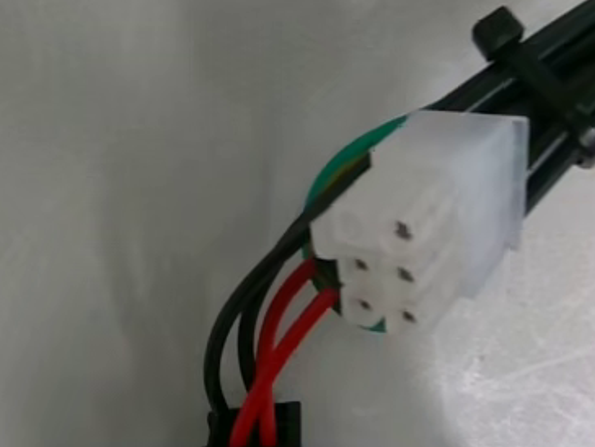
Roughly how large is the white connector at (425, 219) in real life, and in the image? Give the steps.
Physical span: about 2.4 cm
Edges: (344, 315), (513, 118)
Apparent span = sqrt((513 - 344)^2 + (315 - 118)^2) = 260 px
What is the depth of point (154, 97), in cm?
8.6
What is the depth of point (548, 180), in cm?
6.7
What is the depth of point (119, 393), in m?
0.10
